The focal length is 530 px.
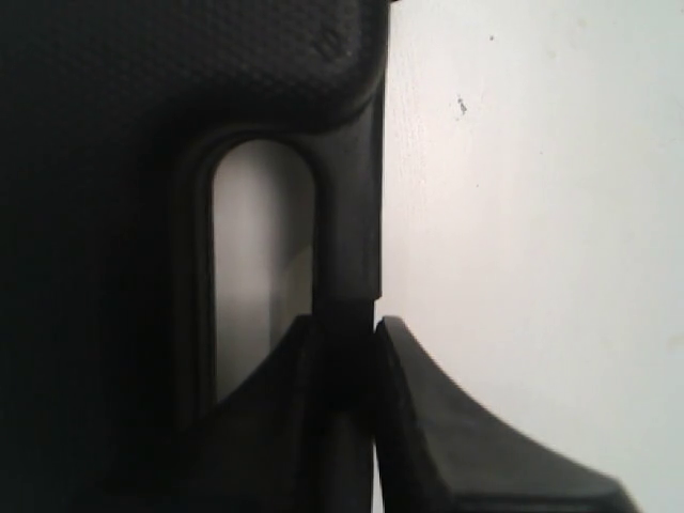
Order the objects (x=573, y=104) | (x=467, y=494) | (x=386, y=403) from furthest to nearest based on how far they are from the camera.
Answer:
(x=573, y=104) > (x=386, y=403) > (x=467, y=494)

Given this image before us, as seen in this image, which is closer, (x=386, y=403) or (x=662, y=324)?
(x=386, y=403)

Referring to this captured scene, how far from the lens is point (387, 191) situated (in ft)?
0.477

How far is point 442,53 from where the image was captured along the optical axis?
0.141 meters

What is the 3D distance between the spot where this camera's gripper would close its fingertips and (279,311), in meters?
0.036

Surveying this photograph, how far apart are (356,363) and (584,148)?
9.8 centimetres

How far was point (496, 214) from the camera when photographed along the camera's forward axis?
150 millimetres

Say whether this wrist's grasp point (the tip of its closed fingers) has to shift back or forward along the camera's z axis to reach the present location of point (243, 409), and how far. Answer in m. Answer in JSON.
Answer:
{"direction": "back", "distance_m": 0.043}

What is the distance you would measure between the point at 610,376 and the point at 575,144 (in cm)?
7.3

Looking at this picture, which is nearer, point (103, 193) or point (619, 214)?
point (103, 193)

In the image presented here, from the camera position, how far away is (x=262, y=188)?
0.143 m

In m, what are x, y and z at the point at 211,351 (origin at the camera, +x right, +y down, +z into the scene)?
(-0.033, 0.029, 0.133)

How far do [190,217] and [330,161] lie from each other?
0.035 m

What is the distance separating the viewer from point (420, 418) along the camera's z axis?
74 mm

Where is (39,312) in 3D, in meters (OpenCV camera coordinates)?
(-0.060, 0.015, 0.106)

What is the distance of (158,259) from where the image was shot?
107mm

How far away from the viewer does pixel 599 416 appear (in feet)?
0.547

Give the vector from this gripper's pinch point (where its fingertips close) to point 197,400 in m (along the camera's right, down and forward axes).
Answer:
(-0.035, 0.004, 0.001)

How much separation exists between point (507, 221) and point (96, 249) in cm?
10.7

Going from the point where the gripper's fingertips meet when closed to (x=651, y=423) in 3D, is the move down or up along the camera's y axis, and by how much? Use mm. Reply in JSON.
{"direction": "down", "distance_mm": 26}

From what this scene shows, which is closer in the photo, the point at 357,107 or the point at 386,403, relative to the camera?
the point at 386,403

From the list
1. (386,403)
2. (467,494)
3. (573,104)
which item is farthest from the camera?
(573,104)

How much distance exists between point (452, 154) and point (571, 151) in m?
0.034

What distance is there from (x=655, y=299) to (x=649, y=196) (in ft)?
0.106

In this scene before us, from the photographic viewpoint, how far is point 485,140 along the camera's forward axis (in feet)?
0.480

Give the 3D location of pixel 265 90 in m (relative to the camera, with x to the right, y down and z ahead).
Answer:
(-0.014, -0.028, 0.100)

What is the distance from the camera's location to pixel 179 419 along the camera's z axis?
0.379 feet
